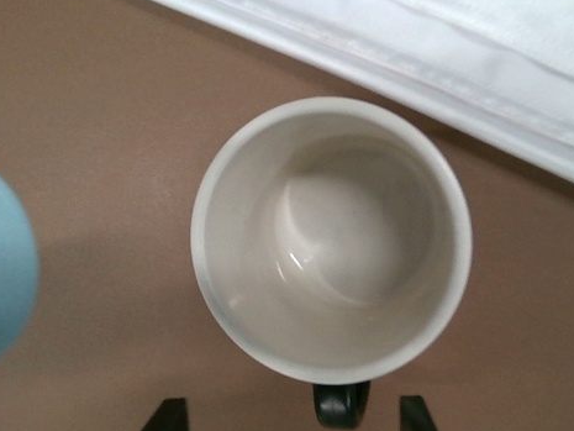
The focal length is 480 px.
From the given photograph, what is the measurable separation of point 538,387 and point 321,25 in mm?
221

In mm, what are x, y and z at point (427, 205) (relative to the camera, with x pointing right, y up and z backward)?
(68, 5, -228)

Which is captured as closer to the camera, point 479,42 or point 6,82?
point 479,42

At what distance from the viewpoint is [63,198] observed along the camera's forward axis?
0.30m

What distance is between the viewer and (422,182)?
0.23 m

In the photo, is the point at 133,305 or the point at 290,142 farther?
the point at 133,305

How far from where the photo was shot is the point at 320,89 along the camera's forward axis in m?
0.25

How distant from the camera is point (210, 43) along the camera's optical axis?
0.872 feet

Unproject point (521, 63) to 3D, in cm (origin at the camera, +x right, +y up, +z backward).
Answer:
(11.1, 7.2, -22.1)

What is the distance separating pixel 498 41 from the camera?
223 mm

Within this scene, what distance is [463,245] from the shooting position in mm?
193

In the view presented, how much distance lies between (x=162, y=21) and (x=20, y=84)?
0.10 meters

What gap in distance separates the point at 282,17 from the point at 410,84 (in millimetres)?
76

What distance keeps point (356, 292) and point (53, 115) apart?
0.679 feet

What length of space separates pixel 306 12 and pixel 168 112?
94 mm

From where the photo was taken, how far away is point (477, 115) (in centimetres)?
22.7

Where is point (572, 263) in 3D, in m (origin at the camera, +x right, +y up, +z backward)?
(0.144, -0.024, -0.229)

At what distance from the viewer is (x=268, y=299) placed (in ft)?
0.70

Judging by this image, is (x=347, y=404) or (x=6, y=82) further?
(x=6, y=82)

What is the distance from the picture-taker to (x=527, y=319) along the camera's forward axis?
23.8 centimetres

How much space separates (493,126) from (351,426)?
0.15m
